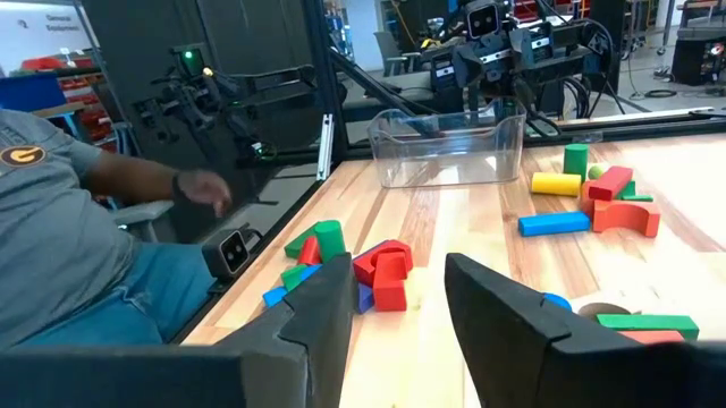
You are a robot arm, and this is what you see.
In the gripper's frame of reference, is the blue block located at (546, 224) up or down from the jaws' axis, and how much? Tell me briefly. You'd move 11.7 cm down.
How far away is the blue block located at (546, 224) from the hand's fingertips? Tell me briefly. It measures 38.2 cm.
